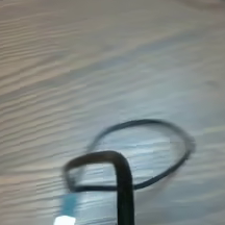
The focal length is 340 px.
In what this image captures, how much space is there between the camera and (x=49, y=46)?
402mm

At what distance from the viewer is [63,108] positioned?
0.38 meters

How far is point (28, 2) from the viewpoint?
417 millimetres

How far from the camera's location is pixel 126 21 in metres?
0.40

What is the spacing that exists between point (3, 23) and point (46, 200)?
213mm

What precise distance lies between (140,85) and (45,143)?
12.3 centimetres

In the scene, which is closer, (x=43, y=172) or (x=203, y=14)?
(x=43, y=172)

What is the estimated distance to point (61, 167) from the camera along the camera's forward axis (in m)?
0.37

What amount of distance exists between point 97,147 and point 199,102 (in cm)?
12.4

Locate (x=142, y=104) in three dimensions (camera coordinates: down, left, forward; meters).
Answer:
(-0.008, -0.034, 0.379)

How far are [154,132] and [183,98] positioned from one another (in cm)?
5.1

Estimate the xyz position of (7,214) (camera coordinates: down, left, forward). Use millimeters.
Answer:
(109, 111, 363)

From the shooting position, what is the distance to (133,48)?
395 mm

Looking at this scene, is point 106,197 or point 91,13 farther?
point 91,13

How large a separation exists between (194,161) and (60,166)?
0.15 metres

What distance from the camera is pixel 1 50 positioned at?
405mm

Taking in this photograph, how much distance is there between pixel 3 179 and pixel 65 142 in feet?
0.25

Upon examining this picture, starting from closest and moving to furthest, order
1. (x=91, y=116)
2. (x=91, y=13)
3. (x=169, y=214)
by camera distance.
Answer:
(x=169, y=214), (x=91, y=116), (x=91, y=13)

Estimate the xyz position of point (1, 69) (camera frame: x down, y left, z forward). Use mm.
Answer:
(-49, 127, 400)

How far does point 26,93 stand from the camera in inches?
15.40

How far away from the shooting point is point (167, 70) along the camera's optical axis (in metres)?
0.39

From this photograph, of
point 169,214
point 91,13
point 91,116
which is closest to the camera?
point 169,214
